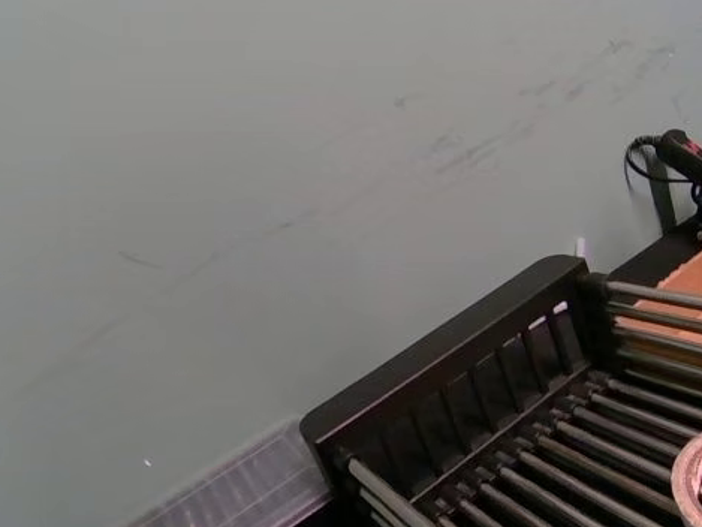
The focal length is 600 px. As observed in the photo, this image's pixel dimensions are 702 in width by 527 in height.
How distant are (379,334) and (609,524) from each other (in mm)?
218

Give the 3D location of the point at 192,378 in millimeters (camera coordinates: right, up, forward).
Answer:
(-120, -86, 448)

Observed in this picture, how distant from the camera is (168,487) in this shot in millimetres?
463

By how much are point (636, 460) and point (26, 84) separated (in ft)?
1.44

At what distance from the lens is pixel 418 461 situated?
422mm

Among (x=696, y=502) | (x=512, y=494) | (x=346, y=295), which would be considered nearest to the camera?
(x=696, y=502)

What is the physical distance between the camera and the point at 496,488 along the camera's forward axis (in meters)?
0.40

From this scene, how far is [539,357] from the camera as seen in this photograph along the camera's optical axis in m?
0.45

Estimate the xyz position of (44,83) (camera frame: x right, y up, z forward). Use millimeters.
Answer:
(-192, 113, 354)

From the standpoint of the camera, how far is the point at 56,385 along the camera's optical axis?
41.0 centimetres

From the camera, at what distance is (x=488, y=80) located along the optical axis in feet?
1.62

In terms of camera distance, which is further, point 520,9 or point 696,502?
point 520,9

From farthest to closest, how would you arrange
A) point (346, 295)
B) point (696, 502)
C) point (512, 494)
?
point (346, 295)
point (512, 494)
point (696, 502)

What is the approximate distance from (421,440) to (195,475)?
7.18 inches

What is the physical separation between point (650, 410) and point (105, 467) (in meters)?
0.38

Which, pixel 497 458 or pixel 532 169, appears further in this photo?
pixel 532 169

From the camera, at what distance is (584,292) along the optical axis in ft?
1.40

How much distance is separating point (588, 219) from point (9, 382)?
20.34 inches

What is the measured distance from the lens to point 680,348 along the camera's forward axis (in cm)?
38.6

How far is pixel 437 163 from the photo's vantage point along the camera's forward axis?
1.614ft

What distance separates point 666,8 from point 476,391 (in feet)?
1.37

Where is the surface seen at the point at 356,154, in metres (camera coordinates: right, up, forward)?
(0.004, 0.084, 0.457)

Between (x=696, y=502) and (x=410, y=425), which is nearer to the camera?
(x=696, y=502)
